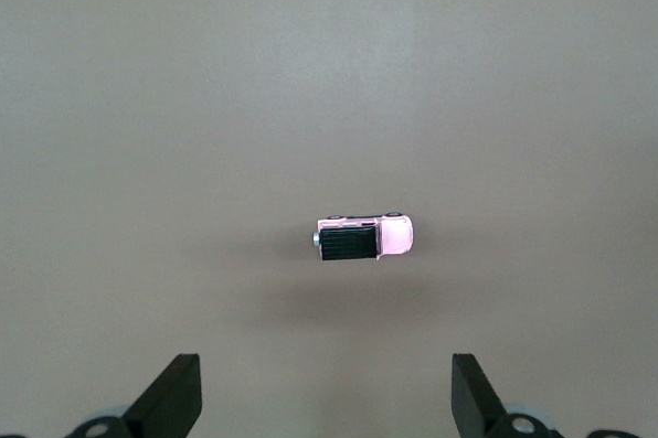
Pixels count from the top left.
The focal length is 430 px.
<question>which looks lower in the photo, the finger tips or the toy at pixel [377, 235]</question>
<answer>the finger tips</answer>
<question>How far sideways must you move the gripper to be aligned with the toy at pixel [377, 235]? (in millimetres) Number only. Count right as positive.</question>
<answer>+38</answer>
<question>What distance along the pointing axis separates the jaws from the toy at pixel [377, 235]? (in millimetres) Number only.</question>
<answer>380</answer>
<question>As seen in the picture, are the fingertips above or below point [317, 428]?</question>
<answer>above</answer>
